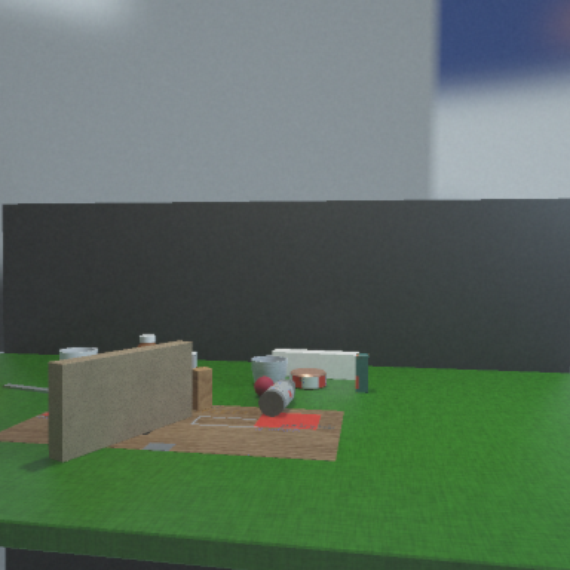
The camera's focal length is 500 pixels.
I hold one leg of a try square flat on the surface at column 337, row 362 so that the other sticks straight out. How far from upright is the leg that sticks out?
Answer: 89 deg
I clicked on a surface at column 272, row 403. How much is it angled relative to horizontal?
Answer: 89 deg
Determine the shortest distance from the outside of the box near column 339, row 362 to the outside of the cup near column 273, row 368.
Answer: 6 cm
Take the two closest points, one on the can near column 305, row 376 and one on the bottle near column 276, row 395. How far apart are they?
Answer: 7 cm
